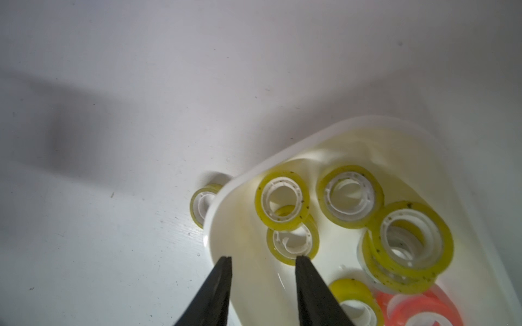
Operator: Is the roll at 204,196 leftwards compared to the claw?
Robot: Yes.
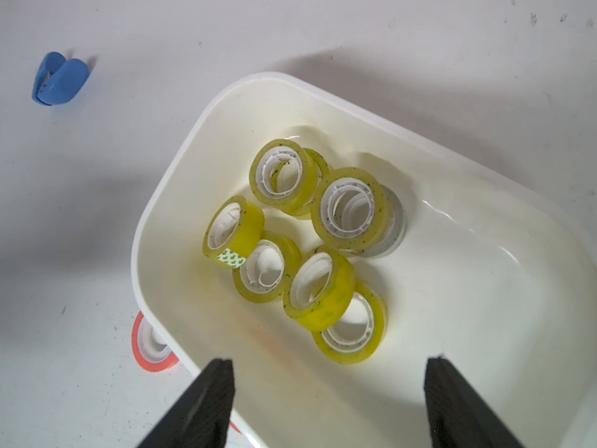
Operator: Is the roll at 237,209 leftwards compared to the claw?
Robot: Yes.
